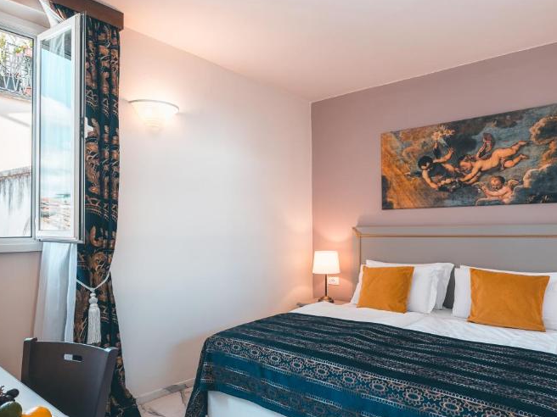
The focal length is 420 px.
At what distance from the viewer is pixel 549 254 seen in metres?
3.17

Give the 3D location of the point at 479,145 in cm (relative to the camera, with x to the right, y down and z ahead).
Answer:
(168, -52, 355)

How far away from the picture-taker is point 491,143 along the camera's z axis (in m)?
3.50

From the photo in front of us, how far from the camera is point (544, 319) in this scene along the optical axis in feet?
9.28

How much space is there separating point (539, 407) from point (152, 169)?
2.67 metres

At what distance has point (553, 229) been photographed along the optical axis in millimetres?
3156

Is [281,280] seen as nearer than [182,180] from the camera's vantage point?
No

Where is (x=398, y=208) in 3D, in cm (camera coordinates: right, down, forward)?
(114, 1, 398)

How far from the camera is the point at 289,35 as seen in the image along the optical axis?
312 cm

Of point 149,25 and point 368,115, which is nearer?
point 149,25

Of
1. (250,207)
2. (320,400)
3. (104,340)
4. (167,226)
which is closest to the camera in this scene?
(320,400)

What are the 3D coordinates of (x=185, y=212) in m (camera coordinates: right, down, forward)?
(-0.74, 0.03, 3.31)

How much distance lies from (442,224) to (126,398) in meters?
2.88

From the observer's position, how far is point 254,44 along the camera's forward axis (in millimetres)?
3255

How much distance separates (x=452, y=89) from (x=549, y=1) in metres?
1.08

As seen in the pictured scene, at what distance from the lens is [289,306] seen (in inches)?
169

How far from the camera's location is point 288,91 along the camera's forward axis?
4.38 meters

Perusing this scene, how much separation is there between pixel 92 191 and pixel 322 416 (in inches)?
71.7

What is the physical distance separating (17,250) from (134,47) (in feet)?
5.21

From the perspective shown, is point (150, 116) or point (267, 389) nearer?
point (267, 389)

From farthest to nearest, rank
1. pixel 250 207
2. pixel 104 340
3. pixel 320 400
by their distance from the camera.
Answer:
pixel 250 207, pixel 104 340, pixel 320 400

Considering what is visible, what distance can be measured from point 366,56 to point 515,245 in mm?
1930

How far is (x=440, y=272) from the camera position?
3445 millimetres
